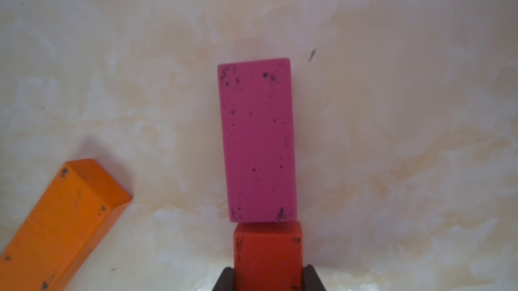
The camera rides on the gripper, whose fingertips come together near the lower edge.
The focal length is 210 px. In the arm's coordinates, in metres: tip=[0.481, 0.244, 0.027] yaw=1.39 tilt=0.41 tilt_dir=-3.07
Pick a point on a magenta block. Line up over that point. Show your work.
Magenta block: pixel (257, 137)
Where the gripper would land: (265, 279)
Gap right in the picture ≈ -0.003 m
Gap up in the picture ≈ 0.058 m
Picture right, in the arm's axes = (cos(yaw), sin(yaw)) = (cos(1.39), sin(1.39)) = (0.180, 0.984)
Picture up, in the arm's axes = (-sin(yaw), cos(yaw)) = (-0.984, 0.180)
Move = gap right * picture right + gap up * picture up = -0.003 * (0.180, 0.984) + 0.058 * (-0.984, 0.180) = (-0.058, 0.007) m
Goal = tip + move = (0.481, 0.244) + (-0.058, 0.007) = (0.423, 0.251) m
Distance to move = sqrt((-0.058)^2 + 0.007^2) = 0.058 m
Already lined up (within 0.02 m)? 0.058 >= 0.02, so no
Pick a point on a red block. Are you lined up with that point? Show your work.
Red block: pixel (268, 256)
Where the gripper would land: (265, 279)
Gap right in the picture ≈ 0.002 m
Gap up in the picture ≈ 0.015 m
Picture right, in the arm's axes = (cos(yaw), sin(yaw)) = (cos(1.39), sin(1.39)) = (0.180, 0.984)
Picture up, in the arm's axes = (-sin(yaw), cos(yaw)) = (-0.984, 0.180)
Move = gap right * picture right + gap up * picture up = 0.002 * (0.180, 0.984) + 0.015 * (-0.984, 0.180) = (-0.014, 0.005) m
Goal = tip + move = (0.481, 0.244) + (-0.014, 0.005) = (0.467, 0.249) m
Distance to move = sqrt((-0.014)^2 + 0.005^2) = 0.015 m
Lined up (within 0.02 m)? 0.015 < 0.02, so yes
